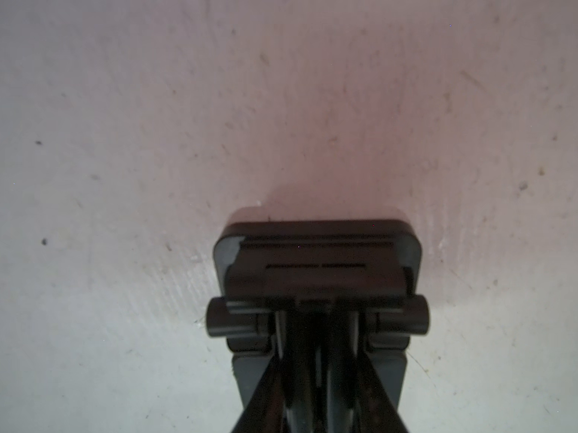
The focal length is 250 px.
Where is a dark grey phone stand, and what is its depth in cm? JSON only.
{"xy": [309, 262], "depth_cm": 7.5}
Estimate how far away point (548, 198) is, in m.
0.087
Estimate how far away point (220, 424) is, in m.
0.142
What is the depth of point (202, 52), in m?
0.070
